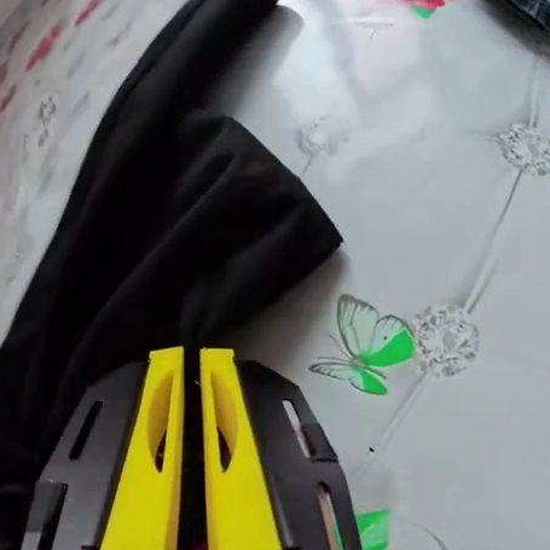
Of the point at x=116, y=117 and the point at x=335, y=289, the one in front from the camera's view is the point at x=335, y=289.
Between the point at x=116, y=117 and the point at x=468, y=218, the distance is twenty-four centimetres.
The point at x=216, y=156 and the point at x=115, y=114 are eleven centimetres apart.
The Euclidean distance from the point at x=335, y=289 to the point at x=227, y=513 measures fourteen centimetres.
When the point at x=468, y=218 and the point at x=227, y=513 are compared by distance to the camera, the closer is the point at x=227, y=513.
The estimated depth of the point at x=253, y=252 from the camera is nineteen centimetres.
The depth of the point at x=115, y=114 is twenty-three centimetres.
